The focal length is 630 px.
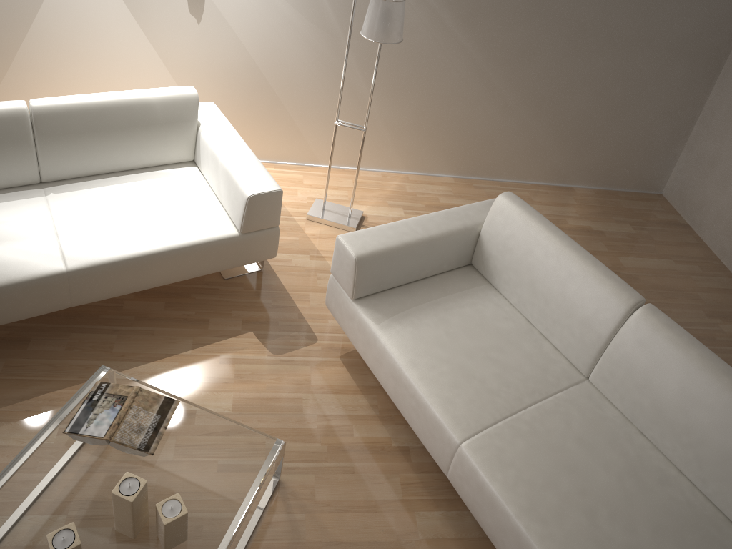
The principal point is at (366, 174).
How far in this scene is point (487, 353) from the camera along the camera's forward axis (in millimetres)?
2322

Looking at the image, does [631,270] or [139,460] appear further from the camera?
[631,270]

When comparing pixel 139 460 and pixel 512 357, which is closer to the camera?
pixel 139 460

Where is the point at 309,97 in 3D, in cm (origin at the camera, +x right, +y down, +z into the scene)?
(-34, -46, 376)

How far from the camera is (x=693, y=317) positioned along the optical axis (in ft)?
10.9

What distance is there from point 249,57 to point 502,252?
1860mm

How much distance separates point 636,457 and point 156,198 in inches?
84.1

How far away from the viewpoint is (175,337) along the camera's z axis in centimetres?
266

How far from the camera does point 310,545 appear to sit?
2031 millimetres

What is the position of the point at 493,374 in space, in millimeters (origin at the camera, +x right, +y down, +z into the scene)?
(457, 716, 2242)

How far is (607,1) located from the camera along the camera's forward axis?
362 cm

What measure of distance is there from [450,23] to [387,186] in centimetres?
107

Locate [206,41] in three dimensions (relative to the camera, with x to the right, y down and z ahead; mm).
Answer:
(-891, -742, 3506)

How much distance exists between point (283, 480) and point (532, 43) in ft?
8.90

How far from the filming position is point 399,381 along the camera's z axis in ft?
7.38

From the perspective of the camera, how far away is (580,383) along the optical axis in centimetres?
228

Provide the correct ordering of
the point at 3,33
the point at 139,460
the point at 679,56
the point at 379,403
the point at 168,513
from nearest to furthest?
1. the point at 168,513
2. the point at 139,460
3. the point at 379,403
4. the point at 3,33
5. the point at 679,56

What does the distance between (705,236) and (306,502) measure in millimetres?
3081

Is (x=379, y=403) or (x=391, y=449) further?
(x=379, y=403)

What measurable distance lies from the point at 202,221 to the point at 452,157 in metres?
1.90

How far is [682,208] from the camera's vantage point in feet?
13.8

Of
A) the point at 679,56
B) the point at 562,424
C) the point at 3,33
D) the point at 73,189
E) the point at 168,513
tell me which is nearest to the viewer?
the point at 168,513

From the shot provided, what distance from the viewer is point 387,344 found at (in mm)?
2319
